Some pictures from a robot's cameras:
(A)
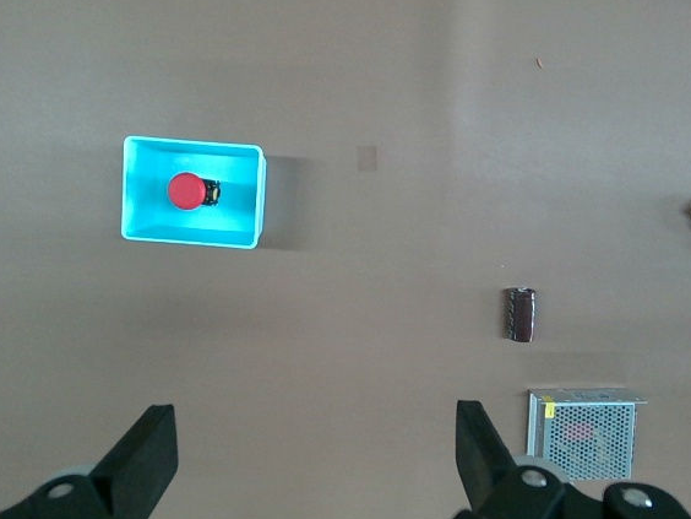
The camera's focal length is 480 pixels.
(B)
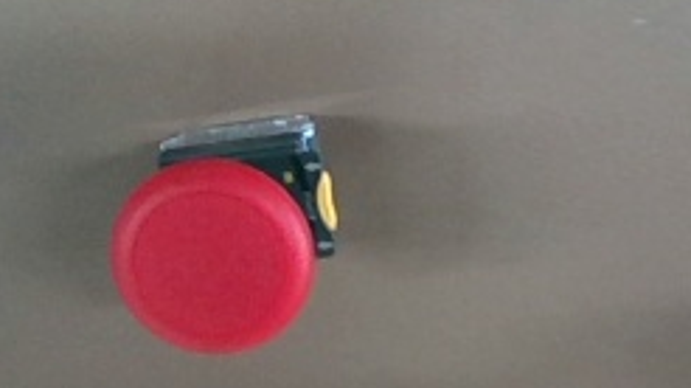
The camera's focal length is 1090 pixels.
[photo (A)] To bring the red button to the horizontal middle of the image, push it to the right.
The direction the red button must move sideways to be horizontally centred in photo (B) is right.
